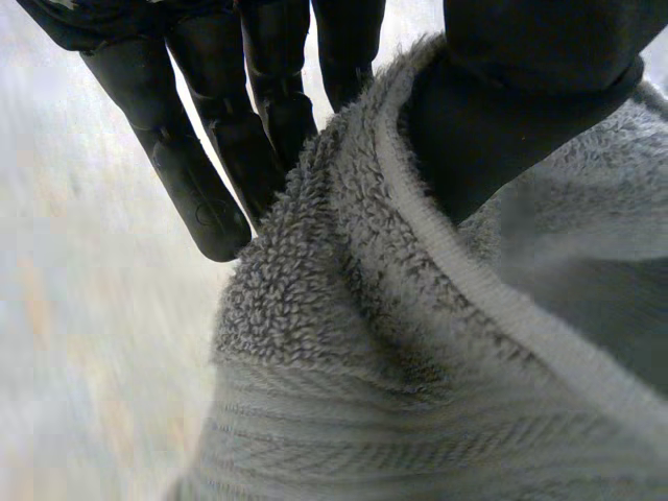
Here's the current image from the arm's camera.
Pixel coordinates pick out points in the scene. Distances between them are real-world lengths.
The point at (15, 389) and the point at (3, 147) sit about 306 millimetres from each other.
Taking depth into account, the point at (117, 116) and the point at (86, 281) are 239 millimetres apart.
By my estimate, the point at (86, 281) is 483 millimetres from the camera.
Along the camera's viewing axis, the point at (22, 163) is 517 millimetres out.
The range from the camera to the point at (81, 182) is 524 millimetres.
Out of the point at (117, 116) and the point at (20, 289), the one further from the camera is the point at (117, 116).
